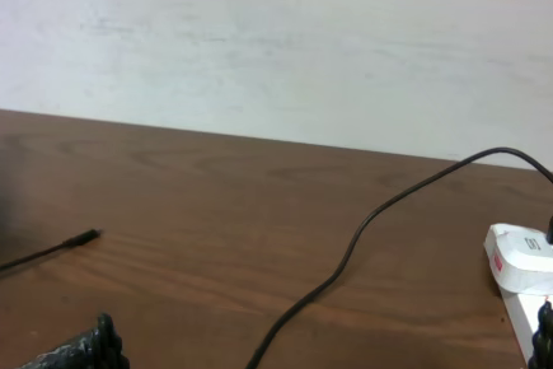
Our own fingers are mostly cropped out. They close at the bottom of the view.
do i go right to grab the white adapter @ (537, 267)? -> Yes.
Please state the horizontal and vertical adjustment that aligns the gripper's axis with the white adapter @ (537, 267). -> Right by 16.3 centimeters, down by 10.0 centimeters.
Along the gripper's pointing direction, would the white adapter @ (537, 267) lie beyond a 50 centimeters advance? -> No.
